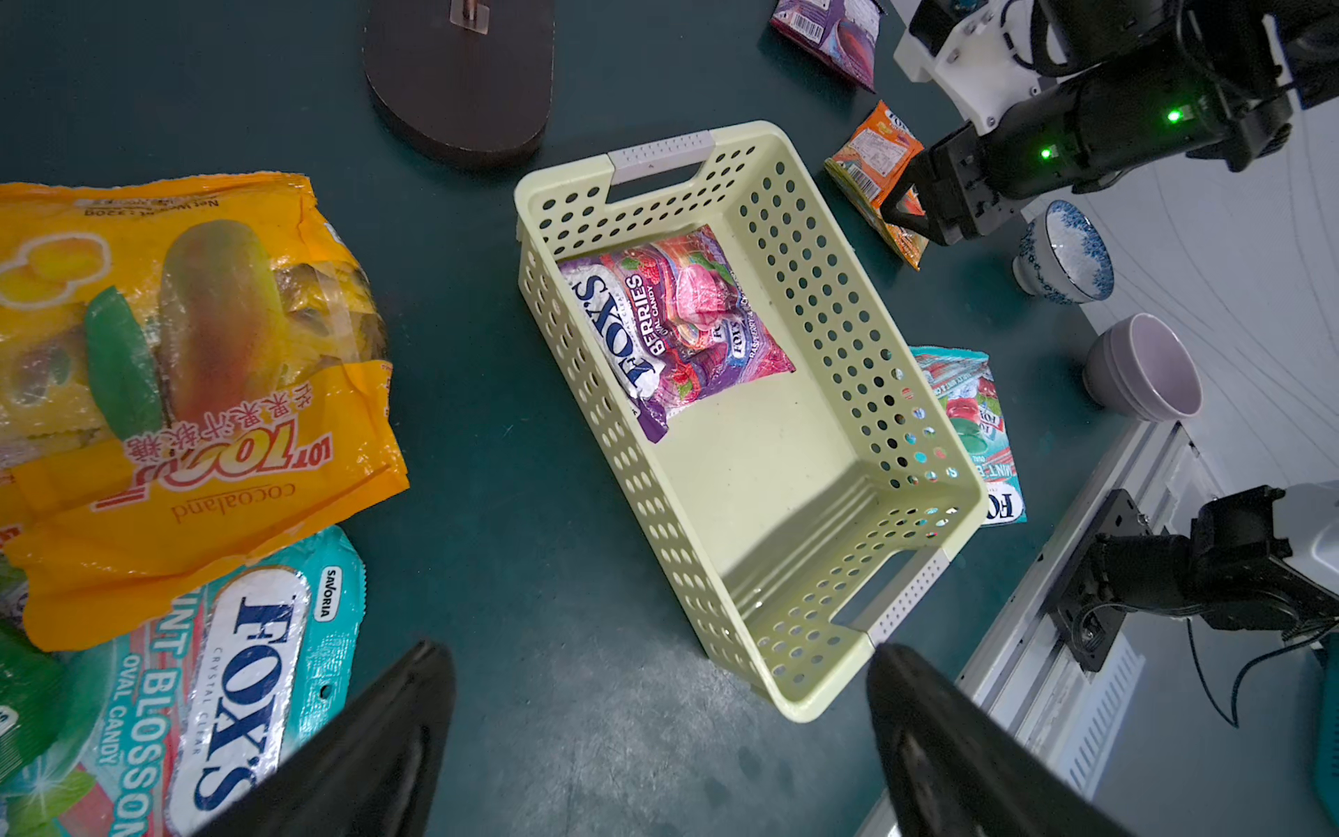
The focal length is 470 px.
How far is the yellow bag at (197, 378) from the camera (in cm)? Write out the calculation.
Actual span ≈ 17.0 cm
Endpoints: (189, 178), (207, 581)
Span in the image = √((207 − 189)² + (581 − 178)²) = 403 px
Depth = focal length × actual span ÷ span in the image = 470 × 17.0 ÷ 403 = 19.8 cm
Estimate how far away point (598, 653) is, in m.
0.272
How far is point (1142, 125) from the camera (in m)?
0.232
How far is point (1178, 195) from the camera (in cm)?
53.0
